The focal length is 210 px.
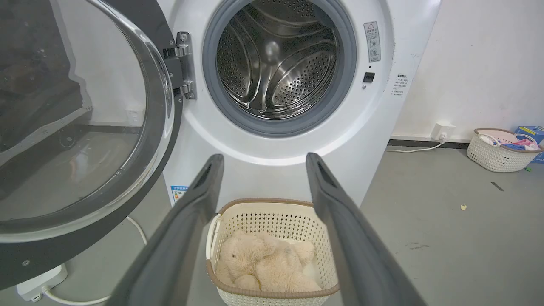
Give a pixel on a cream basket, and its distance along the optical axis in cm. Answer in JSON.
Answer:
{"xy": [272, 212], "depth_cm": 59.4}

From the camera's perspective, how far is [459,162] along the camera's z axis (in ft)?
3.588

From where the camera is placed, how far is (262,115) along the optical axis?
1.846 feet

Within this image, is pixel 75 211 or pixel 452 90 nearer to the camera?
pixel 75 211

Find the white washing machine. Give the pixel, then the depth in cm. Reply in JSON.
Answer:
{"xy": [272, 161], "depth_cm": 58.2}

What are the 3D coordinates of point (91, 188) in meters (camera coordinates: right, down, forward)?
(-0.286, 0.063, 0.322)

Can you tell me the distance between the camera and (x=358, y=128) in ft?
1.731

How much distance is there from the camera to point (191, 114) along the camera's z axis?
0.513m

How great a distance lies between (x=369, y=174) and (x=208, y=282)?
52.7cm

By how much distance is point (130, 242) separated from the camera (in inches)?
23.91

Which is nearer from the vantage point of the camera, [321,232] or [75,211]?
[75,211]

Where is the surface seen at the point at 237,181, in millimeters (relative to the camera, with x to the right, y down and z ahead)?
(-96, 96, 606)

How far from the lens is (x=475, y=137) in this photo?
1.102m

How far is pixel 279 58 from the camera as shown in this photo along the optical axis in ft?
2.603

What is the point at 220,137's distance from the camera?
0.551 m

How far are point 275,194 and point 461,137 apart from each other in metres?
1.261

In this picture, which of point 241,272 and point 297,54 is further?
point 297,54

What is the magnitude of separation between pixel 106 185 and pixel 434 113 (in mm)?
1419

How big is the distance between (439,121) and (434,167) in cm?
28.1
